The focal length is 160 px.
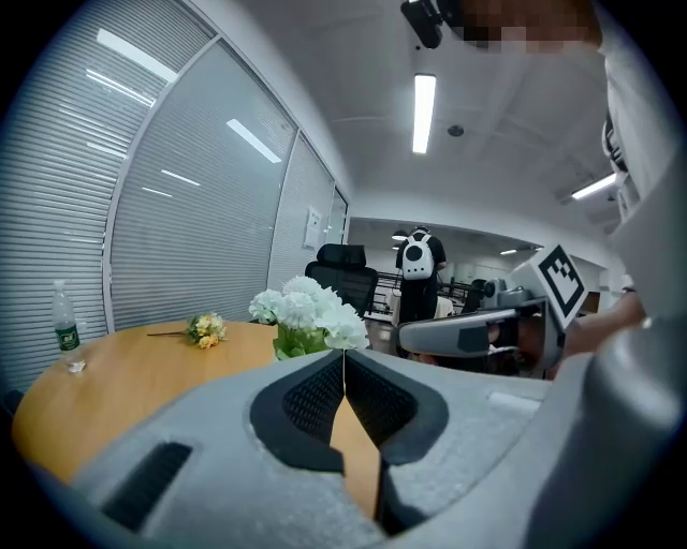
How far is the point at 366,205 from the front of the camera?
339.7cm

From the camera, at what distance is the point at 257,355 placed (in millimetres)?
495

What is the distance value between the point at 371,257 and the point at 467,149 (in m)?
3.300

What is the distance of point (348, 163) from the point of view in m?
2.830

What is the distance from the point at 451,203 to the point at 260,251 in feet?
11.862

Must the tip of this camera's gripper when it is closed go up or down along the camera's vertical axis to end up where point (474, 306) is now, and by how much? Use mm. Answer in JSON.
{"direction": "down", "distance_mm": 497}

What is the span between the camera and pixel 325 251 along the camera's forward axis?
1.149 meters

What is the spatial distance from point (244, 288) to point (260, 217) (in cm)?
57.3

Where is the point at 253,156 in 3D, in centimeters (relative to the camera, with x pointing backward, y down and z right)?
(-93.2, -84.6, -65.6)

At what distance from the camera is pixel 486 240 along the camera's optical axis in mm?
3291

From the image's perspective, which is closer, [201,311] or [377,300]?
[201,311]

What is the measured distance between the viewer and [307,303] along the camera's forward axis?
0.561 ft

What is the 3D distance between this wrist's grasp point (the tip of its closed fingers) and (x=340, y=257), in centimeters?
101.1

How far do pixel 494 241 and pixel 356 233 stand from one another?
144.47 inches

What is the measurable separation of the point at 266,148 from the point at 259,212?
1.736 feet

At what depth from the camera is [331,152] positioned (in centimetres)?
207.1

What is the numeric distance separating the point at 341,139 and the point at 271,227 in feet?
7.379

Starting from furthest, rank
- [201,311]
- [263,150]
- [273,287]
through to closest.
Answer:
[273,287], [263,150], [201,311]

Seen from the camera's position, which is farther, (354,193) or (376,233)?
(376,233)

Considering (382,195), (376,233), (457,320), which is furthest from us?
(376,233)

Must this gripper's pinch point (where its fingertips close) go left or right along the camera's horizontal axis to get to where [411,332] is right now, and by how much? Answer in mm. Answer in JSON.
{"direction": "right", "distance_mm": 47}

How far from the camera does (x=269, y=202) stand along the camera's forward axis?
1.216 meters

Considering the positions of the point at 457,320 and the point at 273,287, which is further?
the point at 273,287

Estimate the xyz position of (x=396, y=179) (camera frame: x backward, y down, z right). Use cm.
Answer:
(-318.3, -204.7, 114.1)

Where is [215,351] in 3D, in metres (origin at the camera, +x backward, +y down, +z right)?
(-0.444, 0.276, -0.452)

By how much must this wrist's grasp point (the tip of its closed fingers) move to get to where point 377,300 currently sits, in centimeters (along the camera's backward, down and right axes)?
(-341.1, 57.6, 71.7)

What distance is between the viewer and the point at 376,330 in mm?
2884
